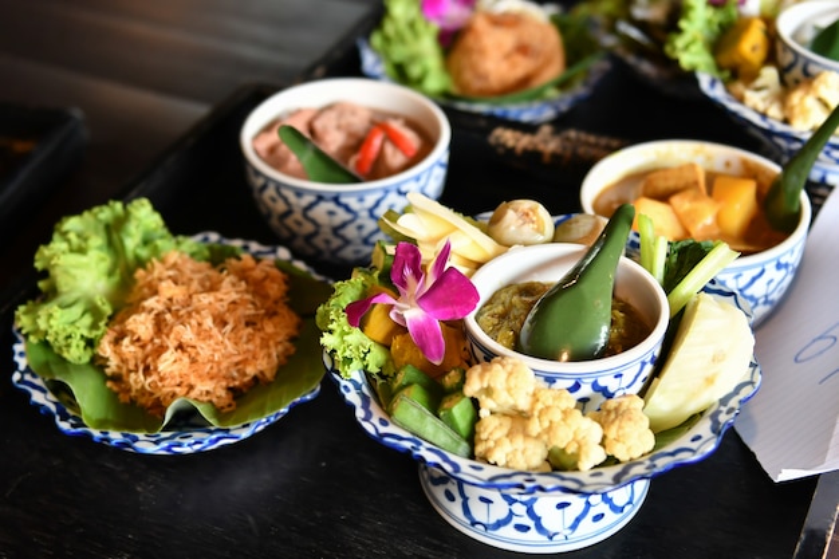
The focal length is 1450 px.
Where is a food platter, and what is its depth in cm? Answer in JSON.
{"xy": [181, 414], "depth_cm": 72.6}
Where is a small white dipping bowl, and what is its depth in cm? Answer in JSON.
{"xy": [720, 158], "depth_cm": 80.0}
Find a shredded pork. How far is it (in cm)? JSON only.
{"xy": [200, 333], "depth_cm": 72.7}
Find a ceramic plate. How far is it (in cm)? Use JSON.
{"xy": [552, 483], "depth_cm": 60.4}
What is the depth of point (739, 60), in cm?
87.1
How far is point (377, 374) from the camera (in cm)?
66.6
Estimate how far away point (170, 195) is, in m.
0.892
